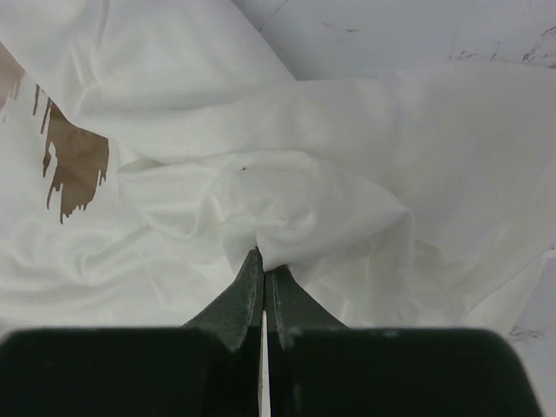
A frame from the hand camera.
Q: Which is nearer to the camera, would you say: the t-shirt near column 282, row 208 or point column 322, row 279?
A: t-shirt near column 282, row 208
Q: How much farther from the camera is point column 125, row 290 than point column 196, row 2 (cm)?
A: 6.4
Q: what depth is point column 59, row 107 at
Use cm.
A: 18.5
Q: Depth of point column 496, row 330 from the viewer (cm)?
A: 20.6
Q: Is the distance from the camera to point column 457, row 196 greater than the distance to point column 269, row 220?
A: Yes.
